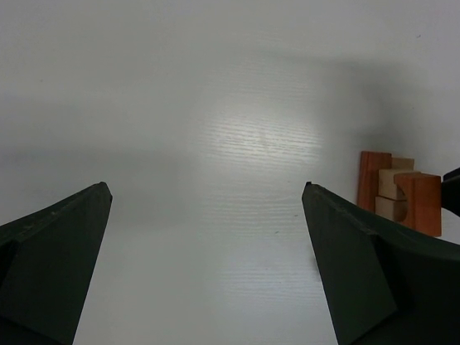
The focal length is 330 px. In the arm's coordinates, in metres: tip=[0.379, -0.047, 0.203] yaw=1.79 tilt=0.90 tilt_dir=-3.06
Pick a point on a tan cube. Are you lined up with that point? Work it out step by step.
Tan cube: pixel (388, 190)
Where the gripper would land if lowered straight down: (180, 171)
Gap right in the picture ≈ 0.219 m
Gap up in the picture ≈ -0.022 m
Picture right, in the arm's axes = (cos(yaw), sin(yaw)) = (cos(1.79), sin(1.79)) = (-0.217, 0.976)
Picture up, in the arm's axes = (-sin(yaw), cos(yaw)) = (-0.976, -0.217)
Move = gap right * picture right + gap up * picture up = 0.219 * (-0.217, 0.976) + (-0.022) * (-0.976, -0.217) = (-0.026, 0.219) m
Goal = tip + move = (0.379, -0.047) + (-0.026, 0.219) = (0.353, 0.172) m
Distance to move = sqrt((-0.026)^2 + 0.219^2) = 0.221 m
Lined up (within 0.02 m)? 0.221 >= 0.02, so no
